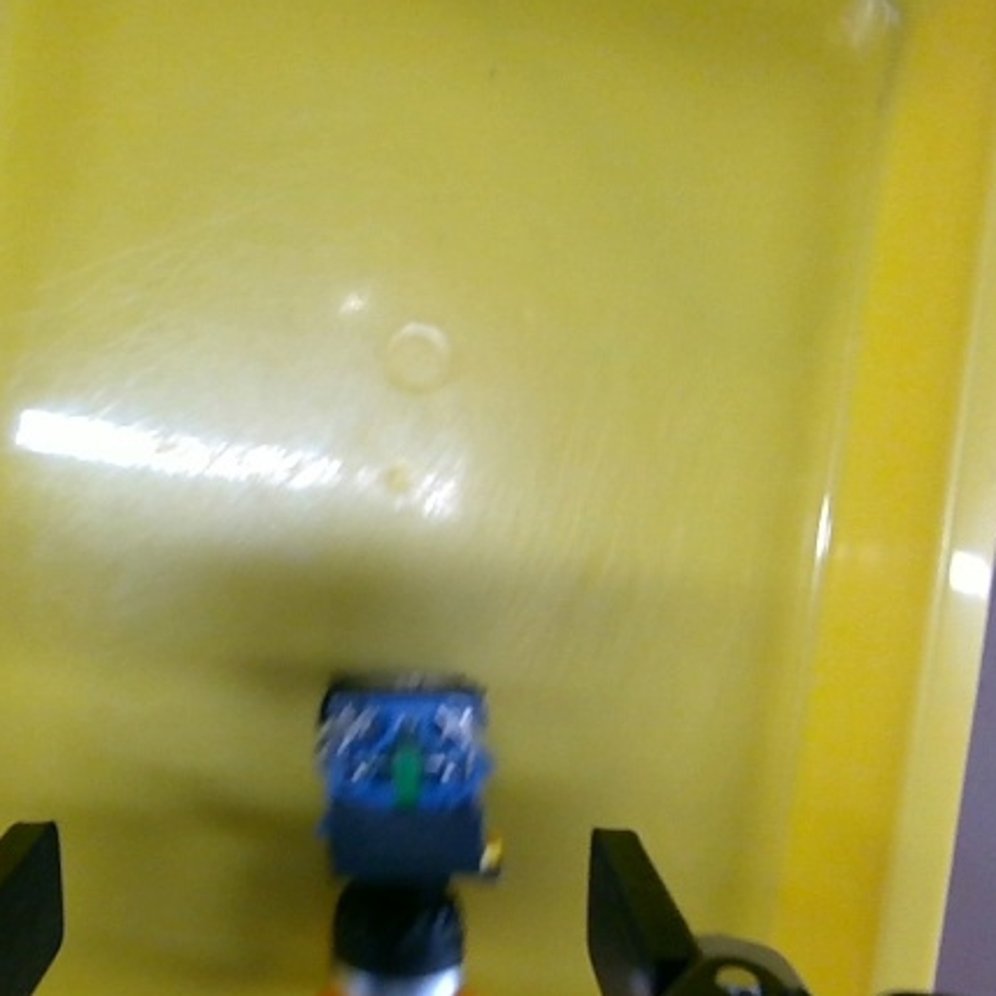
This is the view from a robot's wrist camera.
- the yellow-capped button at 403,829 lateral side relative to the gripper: right
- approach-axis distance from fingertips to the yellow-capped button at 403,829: 2 centimetres
